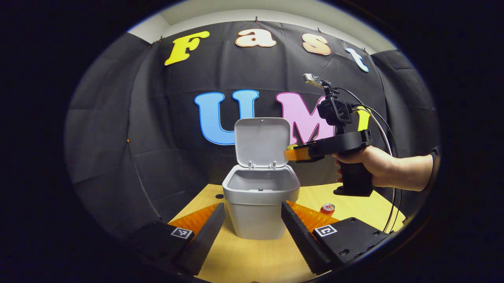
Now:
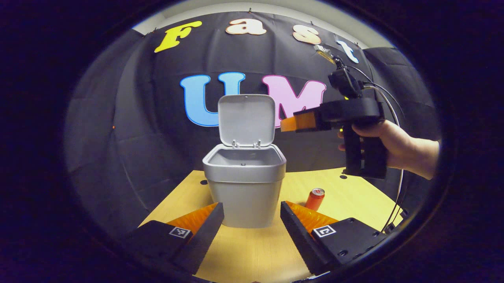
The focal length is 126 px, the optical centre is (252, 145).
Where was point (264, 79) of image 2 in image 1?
[278, 97]
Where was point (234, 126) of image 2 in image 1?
[250, 148]
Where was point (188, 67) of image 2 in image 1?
[200, 83]
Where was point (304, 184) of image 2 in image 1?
[317, 199]
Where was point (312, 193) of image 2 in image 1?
[322, 209]
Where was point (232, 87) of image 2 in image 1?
[246, 105]
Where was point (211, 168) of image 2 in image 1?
[230, 192]
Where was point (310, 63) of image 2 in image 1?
[321, 78]
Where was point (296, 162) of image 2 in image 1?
[309, 177]
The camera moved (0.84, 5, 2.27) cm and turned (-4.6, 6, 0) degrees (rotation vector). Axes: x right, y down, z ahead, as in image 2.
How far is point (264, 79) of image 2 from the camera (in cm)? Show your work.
Match in image 1: (278, 97)
Lens distortion: too large to triangulate
Estimated depth: about 53.2 cm
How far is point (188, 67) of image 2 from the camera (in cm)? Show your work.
Match in image 1: (200, 83)
Lens distortion: too large to triangulate
Estimated depth: about 47.4 cm
